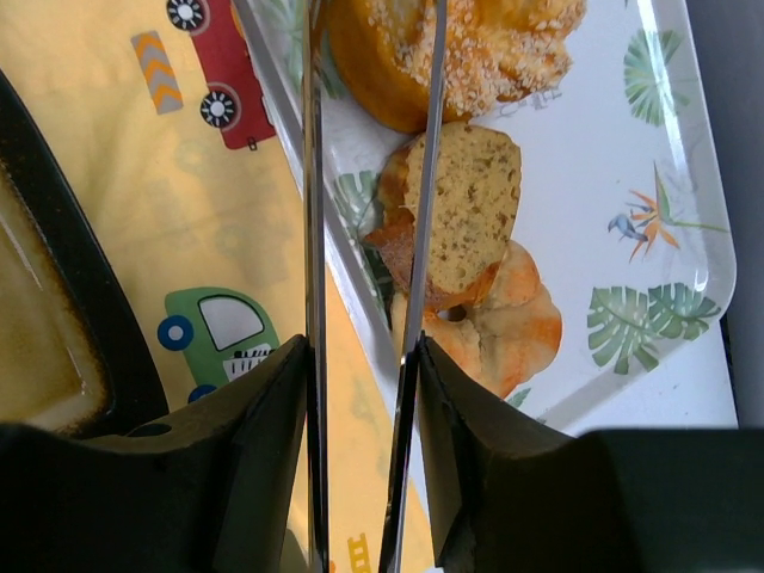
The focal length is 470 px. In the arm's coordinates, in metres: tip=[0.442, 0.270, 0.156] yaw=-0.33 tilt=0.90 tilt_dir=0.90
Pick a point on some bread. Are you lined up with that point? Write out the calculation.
Bread: pixel (466, 215)
Spot straight below the gripper: (281, 308)
Error right in the image ≈ 0.089 m
Error up in the image ≈ 0.054 m
Image right, in the arm's axes = (cos(yaw), sin(yaw)) = (cos(-0.33), sin(-0.33)) = (0.946, -0.324)
Image up, in the arm's axes = (-sin(yaw), cos(yaw)) = (0.324, 0.946)
Move = error right * image right + error up * image up = 0.089 * (0.946, -0.324) + 0.054 * (0.324, 0.946) = (0.102, 0.022) m
Goal = tip + move = (0.442, 0.270) + (0.102, 0.022) = (0.544, 0.292) m
Distance to move = sqrt(0.102^2 + 0.022^2) = 0.104 m
Lined up (within 0.02 m)? 0.104 >= 0.02, so no
